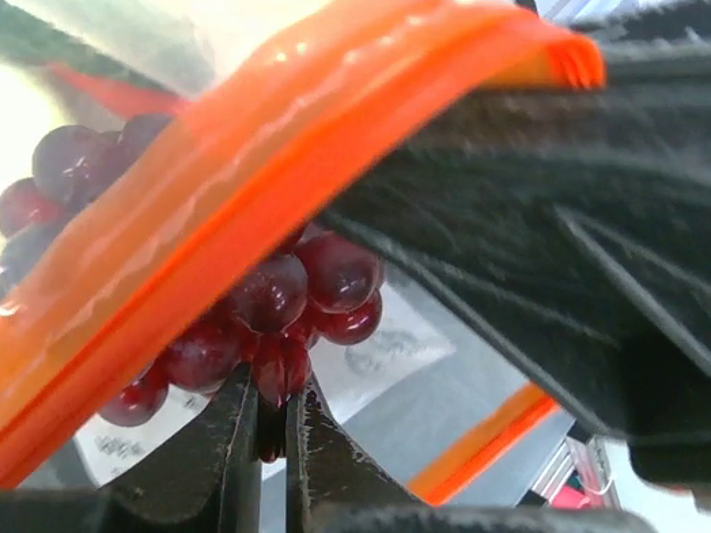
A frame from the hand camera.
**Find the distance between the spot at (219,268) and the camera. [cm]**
Approx. 6.8 cm

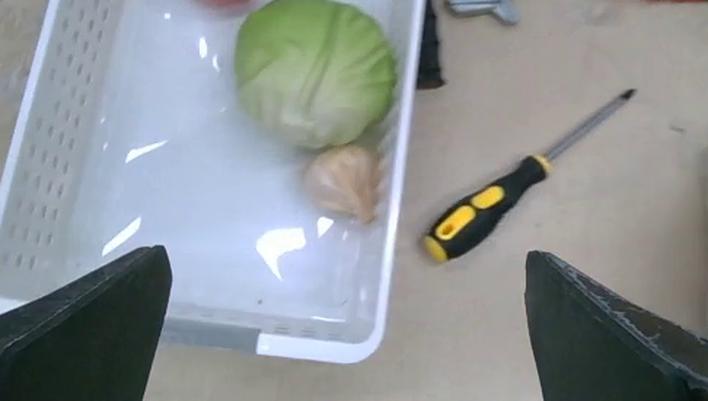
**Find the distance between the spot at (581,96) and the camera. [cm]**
Approx. 46.0 cm

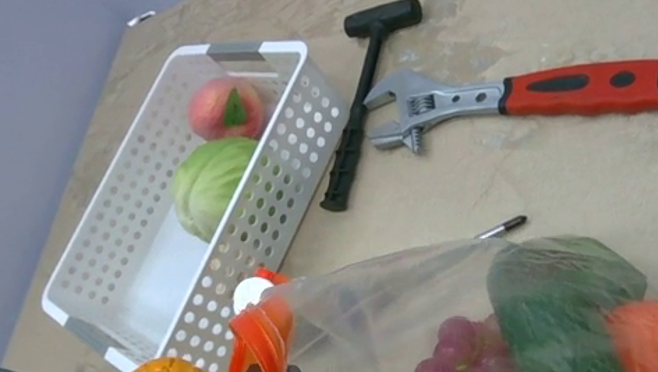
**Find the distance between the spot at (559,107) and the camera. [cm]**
Approx. 42.0 cm

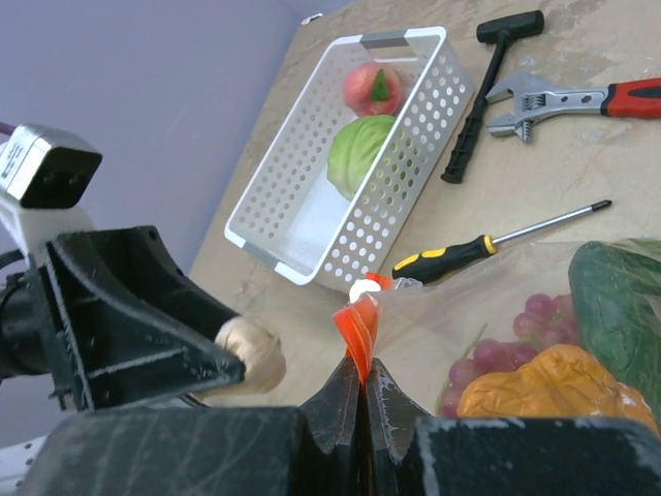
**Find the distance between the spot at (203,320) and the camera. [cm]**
Approx. 29.4 cm

